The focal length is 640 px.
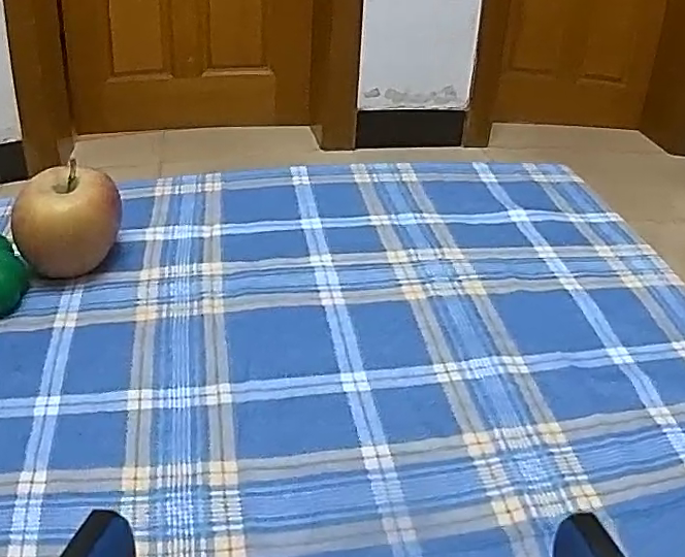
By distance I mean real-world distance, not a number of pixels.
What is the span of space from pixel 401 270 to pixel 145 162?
5.205 ft

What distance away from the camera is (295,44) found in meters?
1.895

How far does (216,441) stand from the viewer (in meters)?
0.267

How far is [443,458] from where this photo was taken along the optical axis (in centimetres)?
26.4

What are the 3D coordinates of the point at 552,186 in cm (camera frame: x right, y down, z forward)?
(17.3, -7.9, 50.5)

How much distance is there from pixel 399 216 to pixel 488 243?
0.214ft

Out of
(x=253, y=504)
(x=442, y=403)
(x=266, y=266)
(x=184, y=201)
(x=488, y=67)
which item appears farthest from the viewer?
(x=488, y=67)

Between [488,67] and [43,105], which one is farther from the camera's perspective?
[488,67]

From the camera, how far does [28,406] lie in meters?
0.277

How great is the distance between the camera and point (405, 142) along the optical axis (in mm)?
1951

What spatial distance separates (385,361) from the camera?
31.5cm

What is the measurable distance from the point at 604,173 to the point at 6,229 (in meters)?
1.891

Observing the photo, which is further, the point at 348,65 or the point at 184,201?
the point at 348,65

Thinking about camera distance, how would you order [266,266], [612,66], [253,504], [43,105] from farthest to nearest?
[612,66] > [43,105] > [266,266] > [253,504]

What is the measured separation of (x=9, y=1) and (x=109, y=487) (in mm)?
1657

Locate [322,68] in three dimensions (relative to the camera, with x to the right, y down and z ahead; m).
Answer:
(-0.061, -0.633, 1.839)

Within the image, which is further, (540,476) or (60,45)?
(60,45)

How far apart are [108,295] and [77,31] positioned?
177.8 centimetres

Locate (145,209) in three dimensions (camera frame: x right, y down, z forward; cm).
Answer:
(-14.0, -5.1, 43.8)

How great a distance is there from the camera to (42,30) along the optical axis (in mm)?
1572

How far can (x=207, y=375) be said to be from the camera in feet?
0.988

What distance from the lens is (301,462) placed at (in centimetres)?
26.0

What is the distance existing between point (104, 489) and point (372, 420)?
4.83 inches
